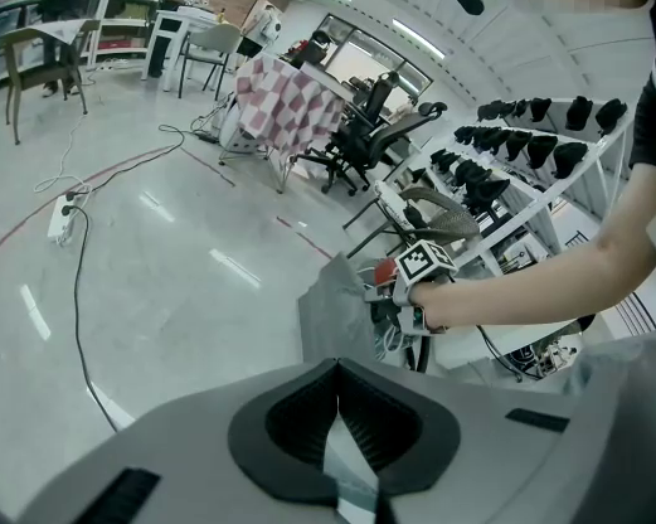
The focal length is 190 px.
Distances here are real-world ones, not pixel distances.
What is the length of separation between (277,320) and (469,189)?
4.660 feet

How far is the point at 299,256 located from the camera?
0.95m

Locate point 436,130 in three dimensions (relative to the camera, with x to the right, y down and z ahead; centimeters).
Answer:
(273.7, -337.9, 392.9)

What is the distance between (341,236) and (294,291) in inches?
23.79

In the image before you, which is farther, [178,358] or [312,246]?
[312,246]

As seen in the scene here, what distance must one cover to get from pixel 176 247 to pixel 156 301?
0.23 metres

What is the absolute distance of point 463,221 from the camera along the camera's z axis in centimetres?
95.4

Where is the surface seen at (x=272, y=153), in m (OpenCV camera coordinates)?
(-0.447, -0.886, 1.401)

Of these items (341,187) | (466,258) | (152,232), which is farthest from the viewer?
(341,187)

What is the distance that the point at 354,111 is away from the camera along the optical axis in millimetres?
1072

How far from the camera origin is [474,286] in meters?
0.26

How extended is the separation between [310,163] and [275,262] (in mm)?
1283

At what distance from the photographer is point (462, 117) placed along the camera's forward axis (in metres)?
3.49

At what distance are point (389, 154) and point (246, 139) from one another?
71.00 inches

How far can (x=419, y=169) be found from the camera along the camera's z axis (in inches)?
91.18

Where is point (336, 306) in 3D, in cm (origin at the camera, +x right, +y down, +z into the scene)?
(2.4, 11.9, 49.8)

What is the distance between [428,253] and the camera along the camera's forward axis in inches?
11.89

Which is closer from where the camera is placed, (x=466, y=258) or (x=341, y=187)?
(x=466, y=258)

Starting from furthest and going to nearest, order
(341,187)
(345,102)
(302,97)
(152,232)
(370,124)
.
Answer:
(341,187) → (370,124) → (345,102) → (302,97) → (152,232)

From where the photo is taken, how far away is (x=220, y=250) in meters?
0.72

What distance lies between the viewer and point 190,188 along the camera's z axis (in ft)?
2.59

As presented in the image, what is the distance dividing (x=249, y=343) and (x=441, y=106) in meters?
1.93

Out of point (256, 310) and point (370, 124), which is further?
point (370, 124)
